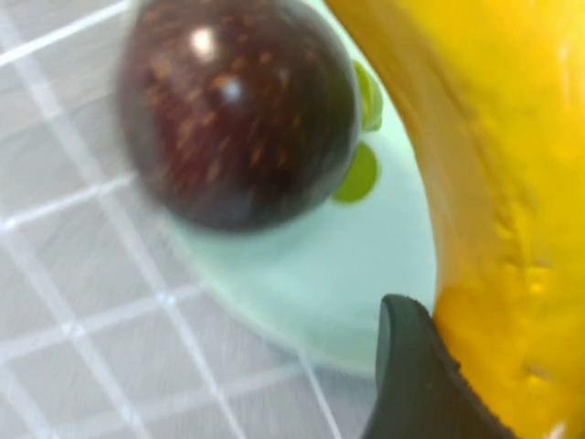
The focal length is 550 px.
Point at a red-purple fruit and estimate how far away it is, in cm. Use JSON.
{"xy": [239, 91], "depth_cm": 11.4}
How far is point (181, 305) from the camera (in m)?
0.207
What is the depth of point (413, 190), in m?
0.182
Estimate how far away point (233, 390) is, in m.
0.225
